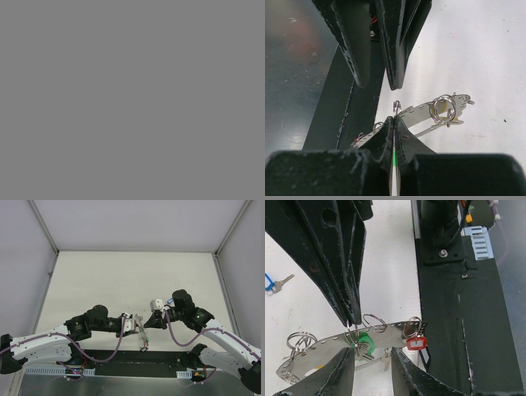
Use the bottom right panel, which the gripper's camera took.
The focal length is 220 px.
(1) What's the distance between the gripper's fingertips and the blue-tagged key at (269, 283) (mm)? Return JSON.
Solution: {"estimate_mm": 370}
